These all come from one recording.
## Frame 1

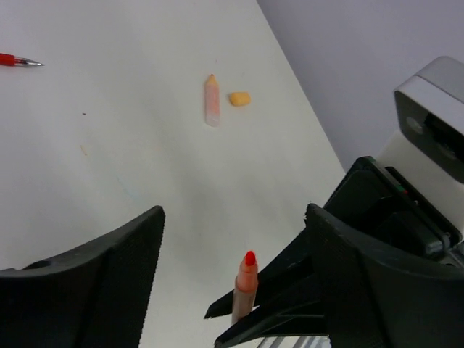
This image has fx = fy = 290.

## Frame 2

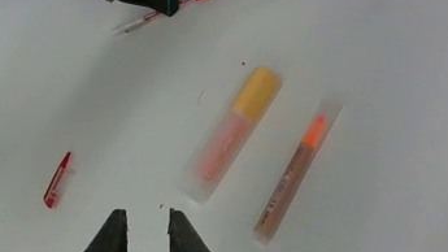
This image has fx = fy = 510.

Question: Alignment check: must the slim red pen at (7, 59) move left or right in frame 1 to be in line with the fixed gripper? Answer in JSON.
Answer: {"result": "right"}

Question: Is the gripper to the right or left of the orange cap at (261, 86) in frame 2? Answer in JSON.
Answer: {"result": "left"}

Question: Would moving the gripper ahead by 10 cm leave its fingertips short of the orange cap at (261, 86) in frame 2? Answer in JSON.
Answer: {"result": true}

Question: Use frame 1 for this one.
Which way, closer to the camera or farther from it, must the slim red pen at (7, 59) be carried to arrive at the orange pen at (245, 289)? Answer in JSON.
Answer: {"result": "closer"}

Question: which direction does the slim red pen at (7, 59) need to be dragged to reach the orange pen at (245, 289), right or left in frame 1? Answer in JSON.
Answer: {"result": "right"}

